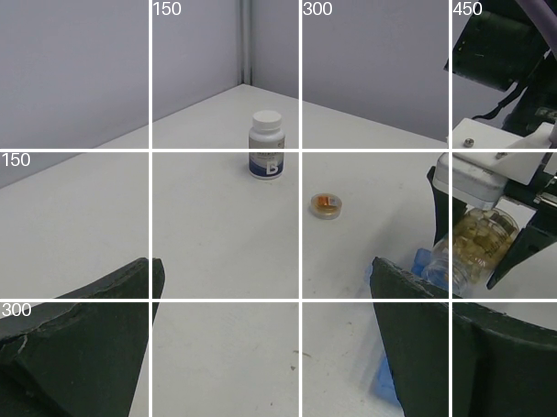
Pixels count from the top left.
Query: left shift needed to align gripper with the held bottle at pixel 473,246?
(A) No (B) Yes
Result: A
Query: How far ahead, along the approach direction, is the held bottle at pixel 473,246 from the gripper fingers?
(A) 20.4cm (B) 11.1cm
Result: B
